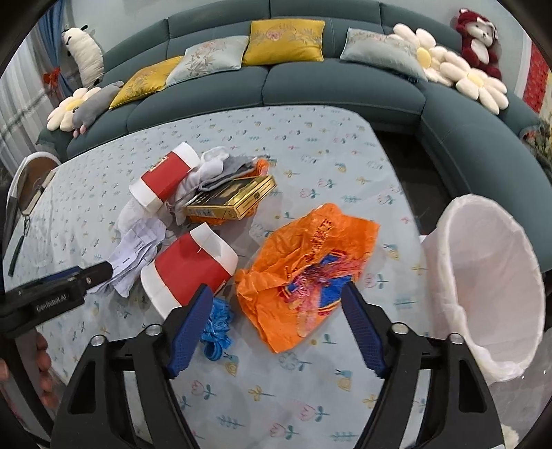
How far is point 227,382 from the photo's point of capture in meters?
0.147

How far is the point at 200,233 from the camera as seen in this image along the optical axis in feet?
0.587

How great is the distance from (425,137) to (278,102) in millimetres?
626

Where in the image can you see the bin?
(483, 275)

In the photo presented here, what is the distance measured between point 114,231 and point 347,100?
2.775 ft

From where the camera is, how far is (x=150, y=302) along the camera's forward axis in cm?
19.2

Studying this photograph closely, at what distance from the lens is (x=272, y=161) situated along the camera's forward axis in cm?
29.6

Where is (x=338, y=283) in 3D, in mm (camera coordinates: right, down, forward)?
(54, 46, 182)

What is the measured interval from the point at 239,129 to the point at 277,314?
1.099ft

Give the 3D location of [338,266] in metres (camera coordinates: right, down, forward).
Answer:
(0.057, 0.031, 0.190)

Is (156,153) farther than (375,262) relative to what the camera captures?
Yes

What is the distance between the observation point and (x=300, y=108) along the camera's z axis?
397 millimetres

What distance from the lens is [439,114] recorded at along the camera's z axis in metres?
0.548

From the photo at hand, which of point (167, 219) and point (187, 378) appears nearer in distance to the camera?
point (187, 378)

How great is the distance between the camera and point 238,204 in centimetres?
16.6

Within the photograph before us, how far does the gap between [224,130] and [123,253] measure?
0.287 metres

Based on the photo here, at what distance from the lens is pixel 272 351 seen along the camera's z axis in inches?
5.72

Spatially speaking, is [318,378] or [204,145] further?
[204,145]
